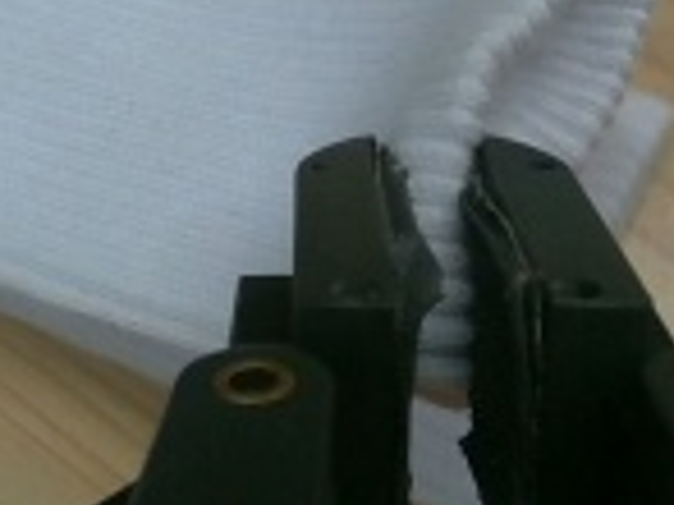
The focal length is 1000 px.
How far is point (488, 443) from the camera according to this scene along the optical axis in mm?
87

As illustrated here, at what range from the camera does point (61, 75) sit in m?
0.150

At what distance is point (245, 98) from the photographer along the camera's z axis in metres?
0.134

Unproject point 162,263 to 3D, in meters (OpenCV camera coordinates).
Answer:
(-0.021, 0.001, 0.122)

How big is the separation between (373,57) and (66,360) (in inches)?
2.81

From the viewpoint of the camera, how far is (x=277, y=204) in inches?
4.79

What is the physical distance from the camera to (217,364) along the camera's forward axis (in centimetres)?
7.2

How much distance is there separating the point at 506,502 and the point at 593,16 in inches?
2.73

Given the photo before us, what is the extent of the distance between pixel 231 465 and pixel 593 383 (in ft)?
0.095

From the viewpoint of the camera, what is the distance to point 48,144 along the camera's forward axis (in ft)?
0.461

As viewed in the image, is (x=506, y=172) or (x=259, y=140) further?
(x=259, y=140)

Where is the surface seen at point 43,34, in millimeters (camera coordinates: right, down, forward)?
(-47, -35, 158)

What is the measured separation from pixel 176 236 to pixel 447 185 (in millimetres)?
41

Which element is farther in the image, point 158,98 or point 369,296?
point 158,98

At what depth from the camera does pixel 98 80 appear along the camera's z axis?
147mm

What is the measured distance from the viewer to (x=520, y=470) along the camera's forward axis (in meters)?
0.078

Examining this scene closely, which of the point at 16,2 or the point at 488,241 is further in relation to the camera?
the point at 16,2

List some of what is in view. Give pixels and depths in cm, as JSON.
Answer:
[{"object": "ribbed cuff", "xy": [332, 98], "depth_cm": 12.6}]
